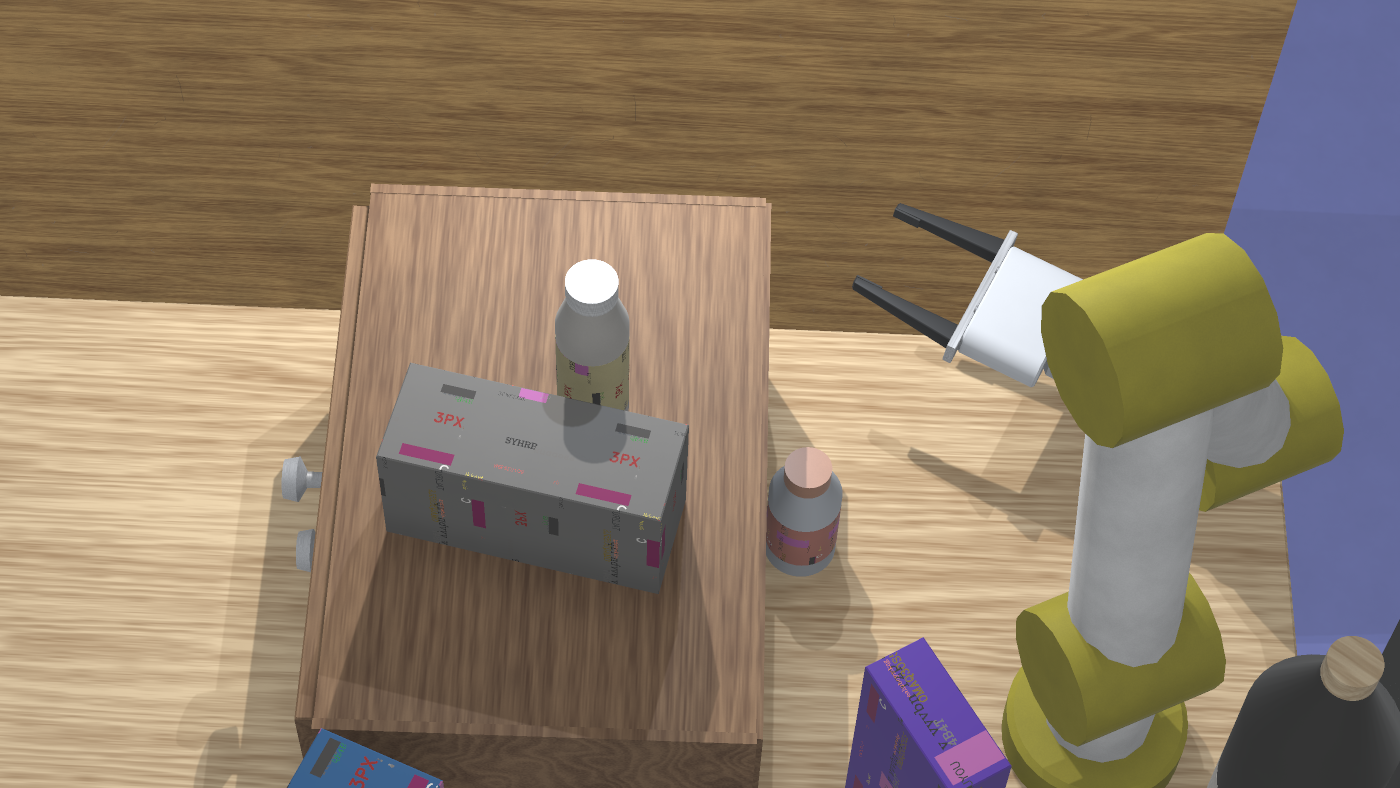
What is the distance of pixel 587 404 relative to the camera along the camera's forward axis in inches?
62.24

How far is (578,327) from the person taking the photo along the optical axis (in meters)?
1.579

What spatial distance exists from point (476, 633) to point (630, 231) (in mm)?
294

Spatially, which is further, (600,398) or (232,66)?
(232,66)

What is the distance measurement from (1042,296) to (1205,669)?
28.8cm

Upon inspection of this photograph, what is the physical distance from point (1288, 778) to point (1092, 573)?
0.160 m

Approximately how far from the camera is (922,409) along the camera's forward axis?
1905 millimetres

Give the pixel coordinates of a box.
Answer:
(533,477)

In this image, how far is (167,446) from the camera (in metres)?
1.874

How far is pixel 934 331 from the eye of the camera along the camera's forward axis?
1.799 m

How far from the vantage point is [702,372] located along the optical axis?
1696 millimetres

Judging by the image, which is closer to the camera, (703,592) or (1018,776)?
(703,592)

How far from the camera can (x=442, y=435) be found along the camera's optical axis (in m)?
1.568

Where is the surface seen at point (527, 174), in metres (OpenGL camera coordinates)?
(-0.132, 0.168, -2.149)

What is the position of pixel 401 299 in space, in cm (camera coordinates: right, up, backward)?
(-18.3, 5.8, -171.9)

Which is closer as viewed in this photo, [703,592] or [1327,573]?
[703,592]

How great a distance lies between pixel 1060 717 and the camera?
5.482 ft

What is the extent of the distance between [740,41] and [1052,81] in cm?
22.9
